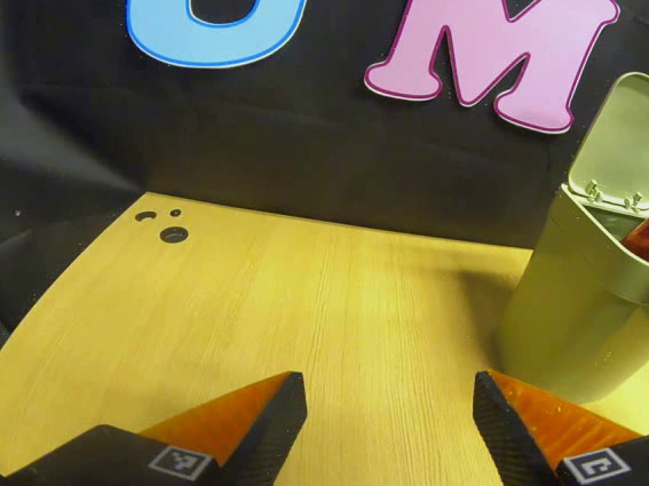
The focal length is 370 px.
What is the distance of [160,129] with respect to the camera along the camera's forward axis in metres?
0.581

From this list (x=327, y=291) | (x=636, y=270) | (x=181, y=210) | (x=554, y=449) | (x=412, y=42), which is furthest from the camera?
(x=181, y=210)

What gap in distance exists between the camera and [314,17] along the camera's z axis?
0.414 m

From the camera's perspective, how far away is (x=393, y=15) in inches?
15.77

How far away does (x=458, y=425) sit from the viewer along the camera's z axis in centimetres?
37.4

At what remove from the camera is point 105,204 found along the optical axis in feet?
2.355

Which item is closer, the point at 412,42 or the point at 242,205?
the point at 412,42

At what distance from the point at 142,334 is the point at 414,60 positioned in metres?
0.575

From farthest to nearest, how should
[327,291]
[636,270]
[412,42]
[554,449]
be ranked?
[327,291]
[412,42]
[636,270]
[554,449]

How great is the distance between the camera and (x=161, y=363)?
0.416 m

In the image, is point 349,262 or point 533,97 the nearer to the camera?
point 533,97

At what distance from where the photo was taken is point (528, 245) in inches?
26.14

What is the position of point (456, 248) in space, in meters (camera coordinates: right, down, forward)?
(0.270, 0.016, 0.721)

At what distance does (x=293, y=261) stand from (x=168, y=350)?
0.281 m

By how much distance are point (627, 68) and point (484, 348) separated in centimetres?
57.8

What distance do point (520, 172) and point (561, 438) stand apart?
58.5 centimetres

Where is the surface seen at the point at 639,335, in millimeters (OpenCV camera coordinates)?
(328, 125, 274)

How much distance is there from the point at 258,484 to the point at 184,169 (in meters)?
0.652

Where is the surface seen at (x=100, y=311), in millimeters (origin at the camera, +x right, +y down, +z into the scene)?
(-338, 119, 465)

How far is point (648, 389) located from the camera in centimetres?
38.0

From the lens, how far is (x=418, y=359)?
0.468 meters

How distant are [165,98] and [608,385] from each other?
32.59 inches
